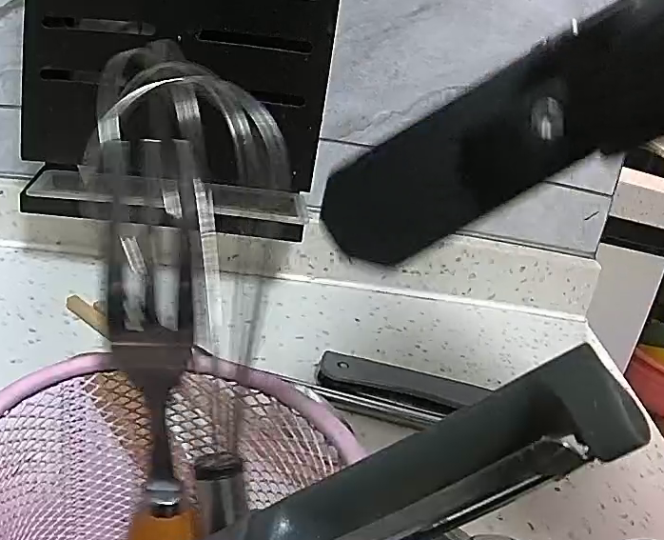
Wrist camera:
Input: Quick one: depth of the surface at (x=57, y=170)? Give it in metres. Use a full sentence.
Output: The distance from the camera to the surface at (x=57, y=170) is 0.399 m.
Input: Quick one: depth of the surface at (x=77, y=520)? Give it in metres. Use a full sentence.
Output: The distance from the camera to the surface at (x=77, y=520) is 0.154 m.
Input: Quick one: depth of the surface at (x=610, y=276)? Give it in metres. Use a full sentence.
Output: The distance from the camera to the surface at (x=610, y=276) is 1.024 m.
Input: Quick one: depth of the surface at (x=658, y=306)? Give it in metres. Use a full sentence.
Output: The distance from the camera to the surface at (x=658, y=306) is 1.243 m.
